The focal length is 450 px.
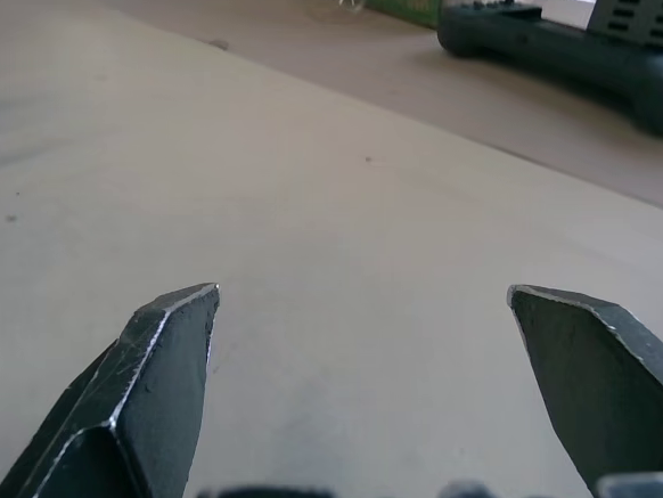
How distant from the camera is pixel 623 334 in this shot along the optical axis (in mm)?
68

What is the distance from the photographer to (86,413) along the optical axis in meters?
0.06

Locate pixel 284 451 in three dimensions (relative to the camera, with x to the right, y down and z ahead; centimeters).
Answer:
(-1.3, 5.7, 12.5)

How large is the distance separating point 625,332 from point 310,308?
0.359 feet

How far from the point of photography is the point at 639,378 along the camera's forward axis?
63 millimetres

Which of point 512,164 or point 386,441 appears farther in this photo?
point 512,164

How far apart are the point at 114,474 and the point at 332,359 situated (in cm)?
9.3

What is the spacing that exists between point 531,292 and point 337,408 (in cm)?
7.0

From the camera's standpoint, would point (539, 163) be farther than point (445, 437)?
Yes

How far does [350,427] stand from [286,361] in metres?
0.03

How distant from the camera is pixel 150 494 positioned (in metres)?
0.07

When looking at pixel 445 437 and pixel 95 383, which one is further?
pixel 445 437

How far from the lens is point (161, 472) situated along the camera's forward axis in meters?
0.07

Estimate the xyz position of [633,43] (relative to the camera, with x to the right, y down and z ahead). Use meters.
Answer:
(0.203, -0.138, 0.290)

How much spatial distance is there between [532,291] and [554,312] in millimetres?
10

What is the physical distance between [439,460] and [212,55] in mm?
348

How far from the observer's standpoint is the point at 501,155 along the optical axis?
0.25 meters

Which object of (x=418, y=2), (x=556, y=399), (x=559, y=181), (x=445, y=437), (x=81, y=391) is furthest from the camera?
(x=418, y=2)

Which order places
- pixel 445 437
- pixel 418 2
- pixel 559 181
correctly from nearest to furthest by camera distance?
pixel 445 437 < pixel 559 181 < pixel 418 2

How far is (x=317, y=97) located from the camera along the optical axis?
0.30m

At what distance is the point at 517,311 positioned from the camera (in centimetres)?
10.1

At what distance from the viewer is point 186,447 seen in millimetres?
80

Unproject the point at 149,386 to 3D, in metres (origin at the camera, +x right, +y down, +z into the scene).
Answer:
(-0.027, 0.021, 0.067)
